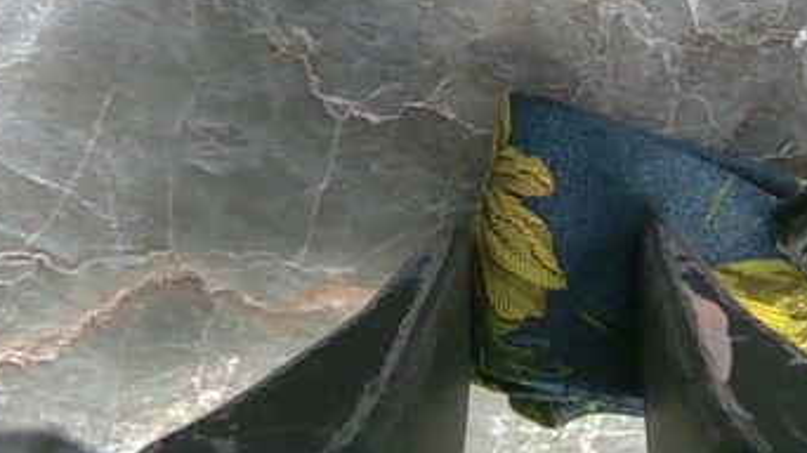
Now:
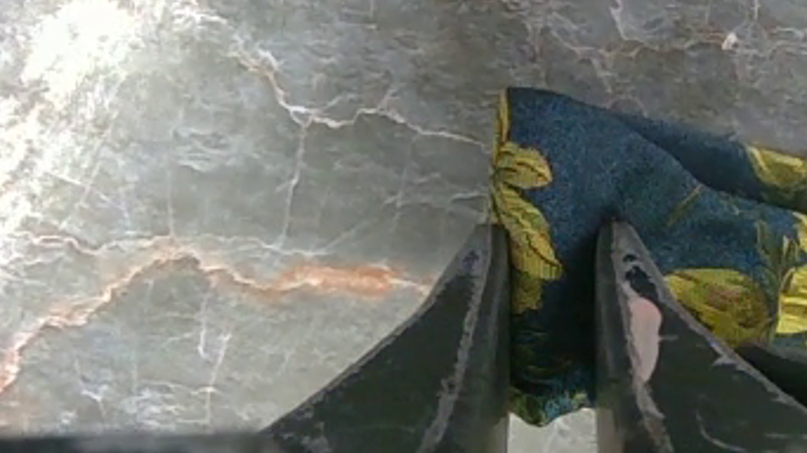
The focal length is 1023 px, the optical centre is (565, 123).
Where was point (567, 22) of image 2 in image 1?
[642, 10]
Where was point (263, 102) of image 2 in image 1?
[293, 91]
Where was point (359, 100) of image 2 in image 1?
[406, 91]
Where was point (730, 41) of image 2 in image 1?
[801, 38]
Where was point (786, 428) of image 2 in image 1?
on the gripper
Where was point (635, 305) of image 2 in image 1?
on the gripper
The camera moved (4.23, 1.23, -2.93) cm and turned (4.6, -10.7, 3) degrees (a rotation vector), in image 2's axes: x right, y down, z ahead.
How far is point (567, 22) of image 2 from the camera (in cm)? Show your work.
In image 1: (642, 10)
Lens distortion: small
With the camera's turn undone = (642, 10) rotated by (-4.6, 10.7, -3) degrees = (834, 81)
Shift in x = 834 - 567 = 267 px
Pixels from centre = 834 - 565 = 269 px
Depth = (focal length * move right - pixels from centre * move ahead) / shift = (1023 * 4.23 - 269 * (-2.93)) / 267 = (4327.29 - (-788.17)) / 267 = 5115.46 / 267 = 19.2 cm
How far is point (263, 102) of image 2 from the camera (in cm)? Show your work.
In image 1: (293, 91)
Lens distortion: small
With the camera's turn undone = (293, 91) rotated by (-4.6, 10.7, -3) degrees = (491, 182)
Shift in x = 491 - 263 = 228 px
Pixels from centre = 491 - 565 = -74 px
Depth = (focal length * move right - pixels from centre * move ahead) / shift = (1023 * 4.23 - (-74) * (-2.93)) / 228 = (4327.29 - 216.82) / 228 = 4110.47 / 228 = 18.0 cm
